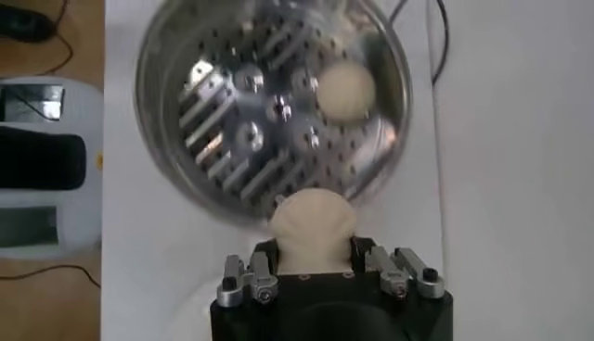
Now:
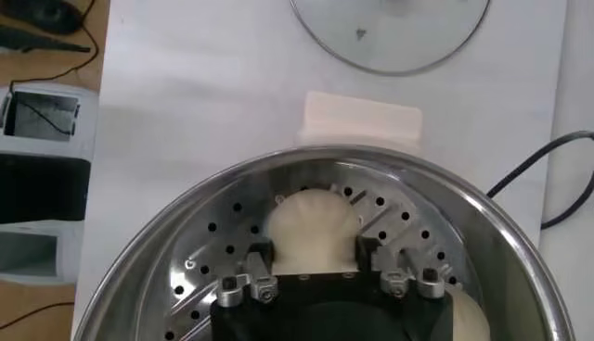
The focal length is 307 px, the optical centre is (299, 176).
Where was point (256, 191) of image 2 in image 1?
[227, 17]
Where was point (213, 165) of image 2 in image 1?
hidden
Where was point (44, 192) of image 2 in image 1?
[42, 162]
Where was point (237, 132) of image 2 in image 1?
hidden
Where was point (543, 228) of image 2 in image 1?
[433, 84]
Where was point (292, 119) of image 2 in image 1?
hidden
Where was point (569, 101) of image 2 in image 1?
out of view
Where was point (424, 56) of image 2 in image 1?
out of view
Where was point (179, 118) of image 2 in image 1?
hidden
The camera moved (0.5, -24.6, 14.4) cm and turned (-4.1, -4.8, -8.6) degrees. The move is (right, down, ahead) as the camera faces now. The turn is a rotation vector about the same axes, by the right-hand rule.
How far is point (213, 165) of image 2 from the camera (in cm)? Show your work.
Same point in image 1: hidden, so can't triangulate
Depth by eye ≈ 36.6 cm
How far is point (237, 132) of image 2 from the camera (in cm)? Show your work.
Same point in image 1: hidden, so can't triangulate
Depth by eye ≈ 36.7 cm
